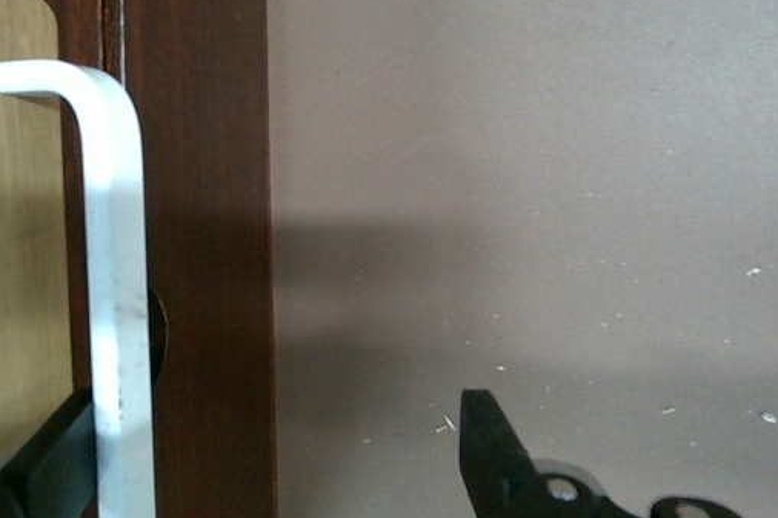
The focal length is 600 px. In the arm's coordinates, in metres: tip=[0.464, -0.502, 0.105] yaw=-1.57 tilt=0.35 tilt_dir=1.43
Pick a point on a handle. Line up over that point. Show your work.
Handle: at (100, 105)
Where the gripper would land: (388, 320)
Gap right in the picture ~ -0.024 m
Gap up in the picture ~ 0.084 m
Picture right, in the arm's axes = (cos(yaw), sin(yaw)) = (cos(-1.57), sin(-1.57)) = (0.001, -1.000)
Picture up, in the arm's axes = (-sin(yaw), cos(yaw)) = (1.000, 0.001)
Move = gap right * picture right + gap up * picture up = -0.024 * (0.001, -1.000) + 0.084 * (1.000, 0.001) = (0.084, 0.024) m
Target = tip + move = (0.464, -0.502) + (0.084, 0.024) = (0.548, -0.478) m
Length of the move = sqrt(0.084**2 + 0.024**2) = 0.087 m
Lined up before moving (within 0.02 m)? 0.087 >= 0.02, so no
